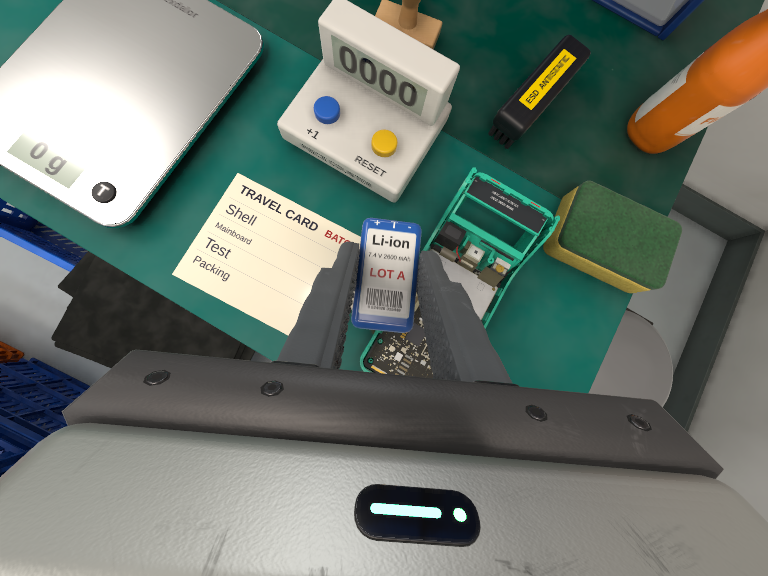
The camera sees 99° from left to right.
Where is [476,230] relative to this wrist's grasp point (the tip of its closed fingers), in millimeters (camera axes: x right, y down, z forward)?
(70, -30, 50)

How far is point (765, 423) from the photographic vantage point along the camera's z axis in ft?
2.604

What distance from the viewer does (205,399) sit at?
66 millimetres

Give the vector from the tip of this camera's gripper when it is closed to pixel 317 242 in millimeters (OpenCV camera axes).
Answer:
(-61, -25, 82)

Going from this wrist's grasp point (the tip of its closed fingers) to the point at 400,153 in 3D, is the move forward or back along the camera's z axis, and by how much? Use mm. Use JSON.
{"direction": "forward", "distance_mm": 71}

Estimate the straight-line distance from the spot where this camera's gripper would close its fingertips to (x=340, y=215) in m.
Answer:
0.110

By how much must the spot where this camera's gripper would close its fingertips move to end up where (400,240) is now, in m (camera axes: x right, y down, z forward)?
(0.008, -0.015, -0.004)

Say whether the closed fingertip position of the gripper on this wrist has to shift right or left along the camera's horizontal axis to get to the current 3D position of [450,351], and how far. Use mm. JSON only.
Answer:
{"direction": "right", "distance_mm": 20}

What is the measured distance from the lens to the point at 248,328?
10.86 inches

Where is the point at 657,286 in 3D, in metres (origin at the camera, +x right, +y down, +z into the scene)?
(0.226, -0.001, 0.272)

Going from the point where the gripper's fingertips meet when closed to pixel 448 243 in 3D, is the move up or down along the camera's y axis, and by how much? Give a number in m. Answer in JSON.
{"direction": "up", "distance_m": 0.021}

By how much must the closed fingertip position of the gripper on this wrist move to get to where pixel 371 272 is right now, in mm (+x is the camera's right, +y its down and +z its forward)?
(-10, 6, -8)

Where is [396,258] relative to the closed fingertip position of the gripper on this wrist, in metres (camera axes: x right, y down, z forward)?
(0.005, -0.003, -0.006)

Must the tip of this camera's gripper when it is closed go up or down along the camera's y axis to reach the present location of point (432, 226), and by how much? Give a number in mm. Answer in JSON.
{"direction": "up", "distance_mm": 41}

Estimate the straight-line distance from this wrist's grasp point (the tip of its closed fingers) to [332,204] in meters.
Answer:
0.118

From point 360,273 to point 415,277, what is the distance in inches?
1.33

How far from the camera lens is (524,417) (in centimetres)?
7.2

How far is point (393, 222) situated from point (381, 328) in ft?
0.218

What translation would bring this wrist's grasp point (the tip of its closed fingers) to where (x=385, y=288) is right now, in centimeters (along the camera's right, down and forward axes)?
(-0.2, 1.5, -0.9)

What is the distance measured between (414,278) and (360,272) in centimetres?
3.3
